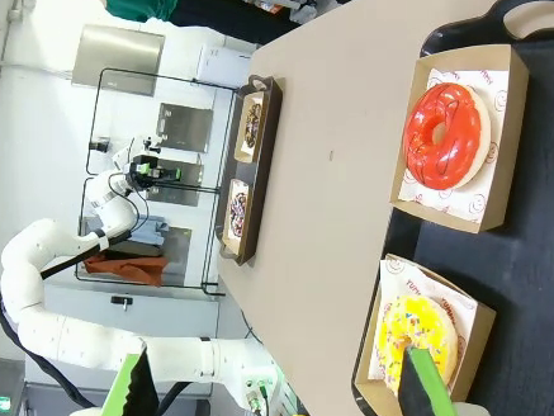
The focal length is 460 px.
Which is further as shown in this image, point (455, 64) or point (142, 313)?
point (142, 313)

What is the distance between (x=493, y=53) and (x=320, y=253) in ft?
1.256

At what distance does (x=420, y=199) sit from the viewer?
15.00 inches

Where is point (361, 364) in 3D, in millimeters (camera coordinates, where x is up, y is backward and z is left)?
(-155, -436, -85)

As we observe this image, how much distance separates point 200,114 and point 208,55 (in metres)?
0.570

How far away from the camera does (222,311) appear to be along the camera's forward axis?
4430 millimetres

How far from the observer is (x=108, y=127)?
400.5cm

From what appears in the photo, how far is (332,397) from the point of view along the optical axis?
21.26 inches

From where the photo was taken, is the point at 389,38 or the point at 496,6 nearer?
the point at 496,6

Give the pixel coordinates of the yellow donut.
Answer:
[415,338]

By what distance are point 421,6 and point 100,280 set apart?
422.1cm

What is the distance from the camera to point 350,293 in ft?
1.772

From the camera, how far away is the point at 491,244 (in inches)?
13.28

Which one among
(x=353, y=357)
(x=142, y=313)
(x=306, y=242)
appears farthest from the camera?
(x=142, y=313)

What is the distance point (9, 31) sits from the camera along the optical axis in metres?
3.603

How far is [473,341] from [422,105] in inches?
7.80

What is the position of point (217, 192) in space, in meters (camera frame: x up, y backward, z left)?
(0.154, -4.390, 0.570)

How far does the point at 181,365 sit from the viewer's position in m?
1.017
